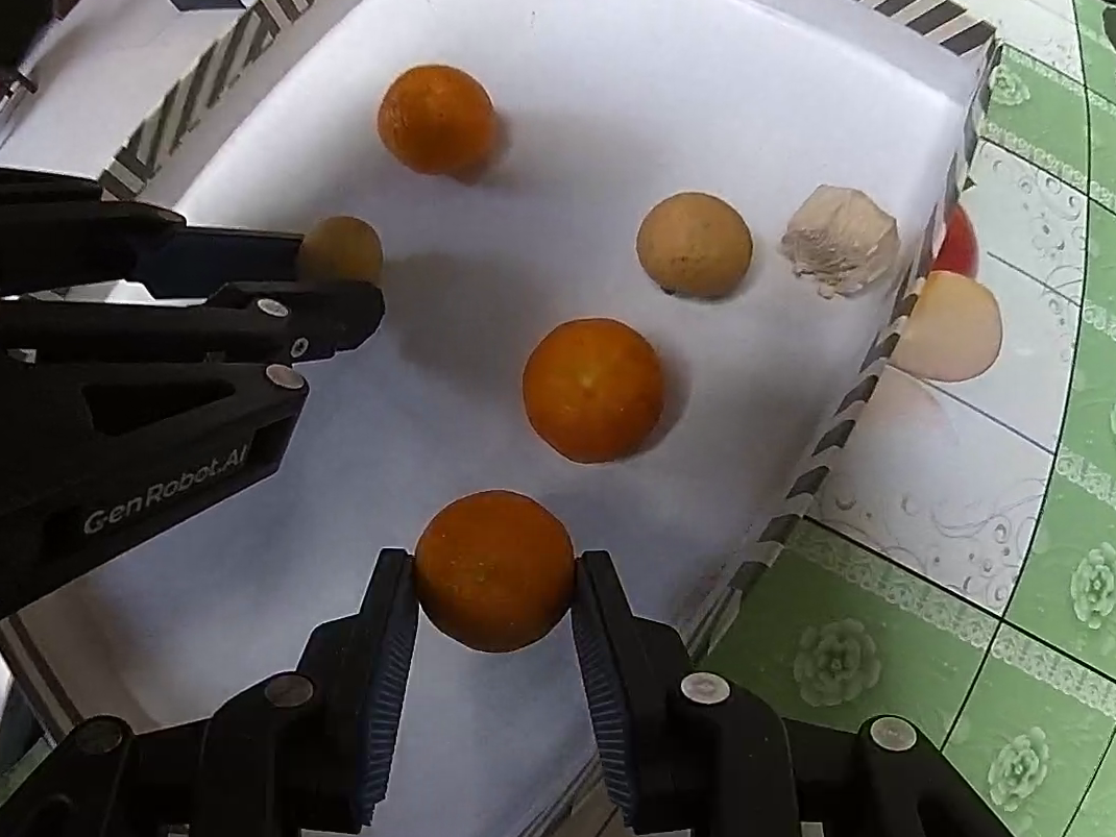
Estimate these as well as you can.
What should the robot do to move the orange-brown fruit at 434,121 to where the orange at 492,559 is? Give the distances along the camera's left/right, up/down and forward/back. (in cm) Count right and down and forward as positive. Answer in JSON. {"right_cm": 1.5, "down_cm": 10.3, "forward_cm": -5.5}
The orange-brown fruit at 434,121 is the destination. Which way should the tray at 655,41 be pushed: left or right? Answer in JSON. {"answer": "left"}
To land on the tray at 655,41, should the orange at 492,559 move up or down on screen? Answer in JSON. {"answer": "up"}
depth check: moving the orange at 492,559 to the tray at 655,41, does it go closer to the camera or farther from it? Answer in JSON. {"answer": "farther"}
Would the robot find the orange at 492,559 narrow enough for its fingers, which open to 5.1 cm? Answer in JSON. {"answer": true}
